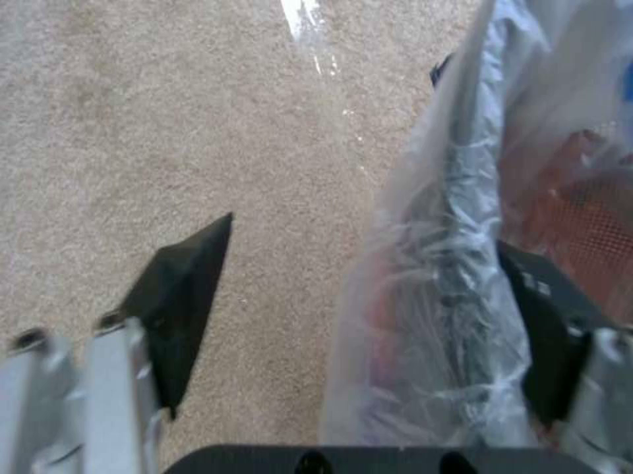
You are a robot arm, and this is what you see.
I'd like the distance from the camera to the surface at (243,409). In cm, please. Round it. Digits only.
30
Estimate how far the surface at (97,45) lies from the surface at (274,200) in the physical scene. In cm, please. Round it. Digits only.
24
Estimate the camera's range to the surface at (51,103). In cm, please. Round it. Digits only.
34
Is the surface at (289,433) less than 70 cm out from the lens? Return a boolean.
true
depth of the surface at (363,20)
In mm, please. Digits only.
399
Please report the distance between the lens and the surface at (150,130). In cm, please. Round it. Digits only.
34
